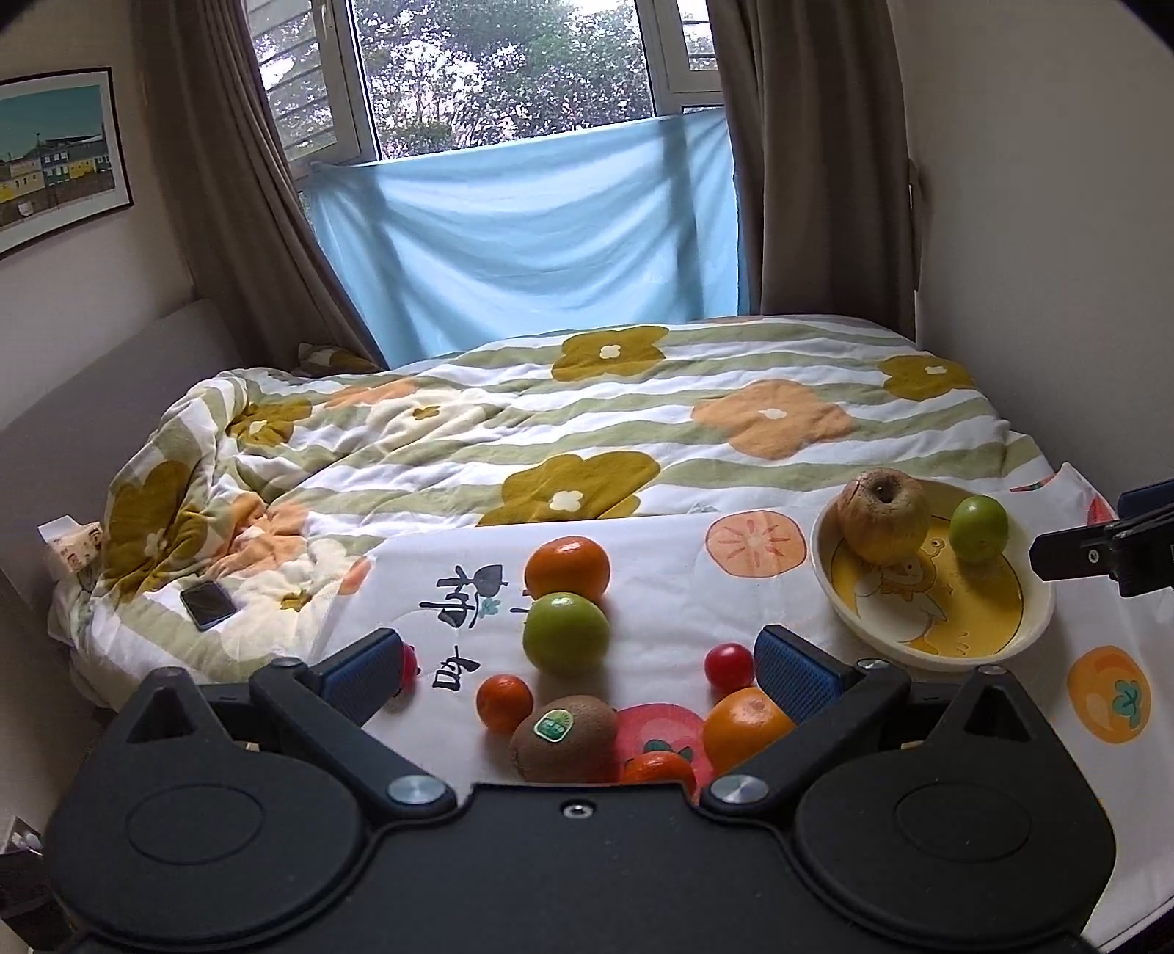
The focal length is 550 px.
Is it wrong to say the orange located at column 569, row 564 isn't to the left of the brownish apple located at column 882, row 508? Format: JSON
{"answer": "yes"}
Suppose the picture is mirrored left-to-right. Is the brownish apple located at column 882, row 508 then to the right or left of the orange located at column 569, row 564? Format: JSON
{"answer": "left"}
